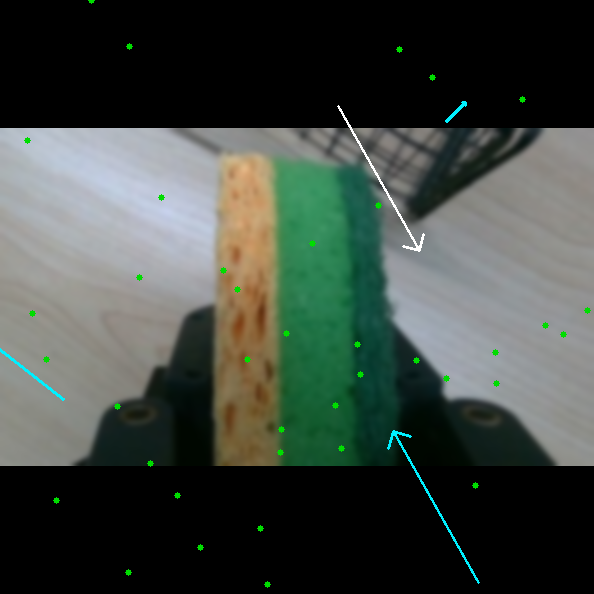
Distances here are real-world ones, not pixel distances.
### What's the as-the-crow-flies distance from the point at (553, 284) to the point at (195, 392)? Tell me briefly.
About 7.1 in, straight-line.

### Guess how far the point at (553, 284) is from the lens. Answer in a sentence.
The depth is 8.0 in.

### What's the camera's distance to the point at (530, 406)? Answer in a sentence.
The depth is 7.8 in.

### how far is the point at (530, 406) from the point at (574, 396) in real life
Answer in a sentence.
My estimate is 0.7 in.

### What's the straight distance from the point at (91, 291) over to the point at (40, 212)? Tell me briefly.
About 1.7 in apart.

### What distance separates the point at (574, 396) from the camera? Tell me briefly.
7.8 in.

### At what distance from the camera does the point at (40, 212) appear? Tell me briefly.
Roughly 7.3 in from the viewpoint.

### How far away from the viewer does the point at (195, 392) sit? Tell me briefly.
3.0 in, roughly.

